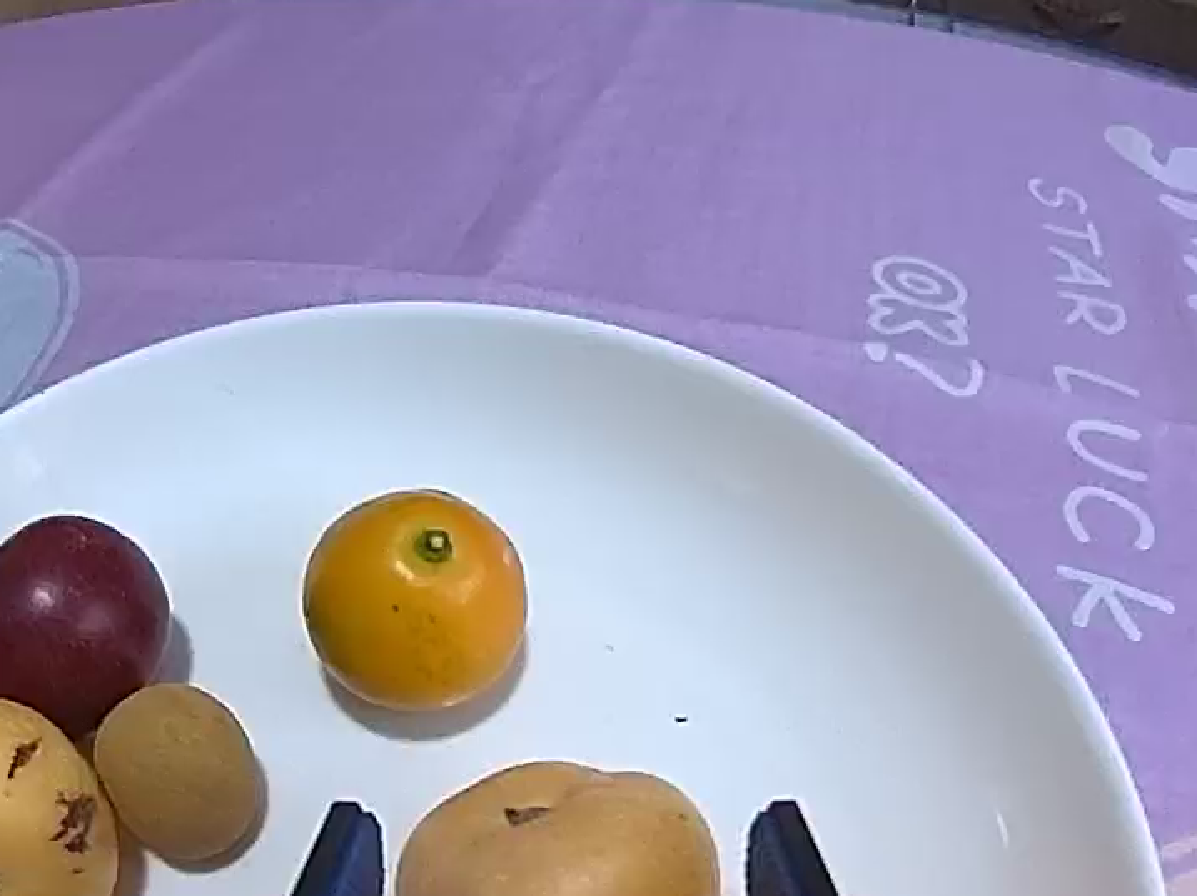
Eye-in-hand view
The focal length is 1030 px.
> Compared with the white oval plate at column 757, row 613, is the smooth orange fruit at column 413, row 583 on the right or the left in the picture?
Left
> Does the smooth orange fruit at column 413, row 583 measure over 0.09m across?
No
